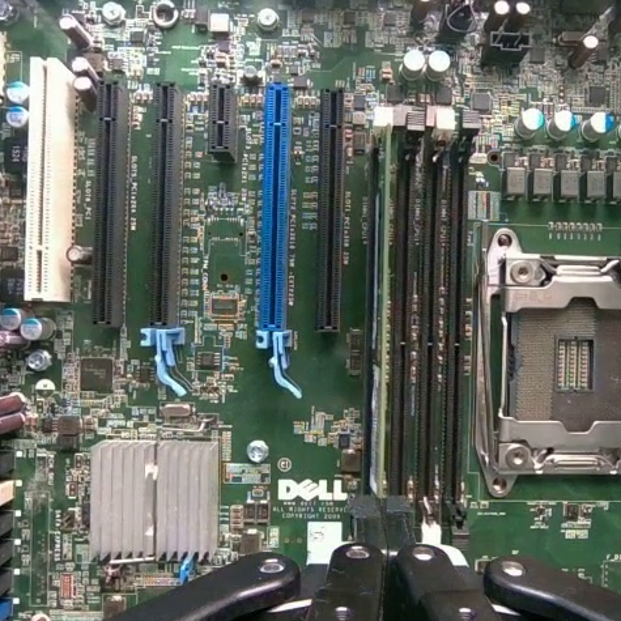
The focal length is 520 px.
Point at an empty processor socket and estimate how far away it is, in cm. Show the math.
Location: (573, 354)
Edges: (573, 258), (573, 473)
Span in pixels = 473 - 258 = 215 px
Physical span ≈ 8.3 cm
Depth = focal length · physical span / span in pixels = 520 · 8.3 / 215 = 20.1 cm
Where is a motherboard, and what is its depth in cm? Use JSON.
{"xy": [239, 391], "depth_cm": 19.7}
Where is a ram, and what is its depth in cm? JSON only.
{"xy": [383, 302], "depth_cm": 16.8}
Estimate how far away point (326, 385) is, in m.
0.198
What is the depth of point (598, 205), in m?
0.202
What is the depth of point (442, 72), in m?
0.193
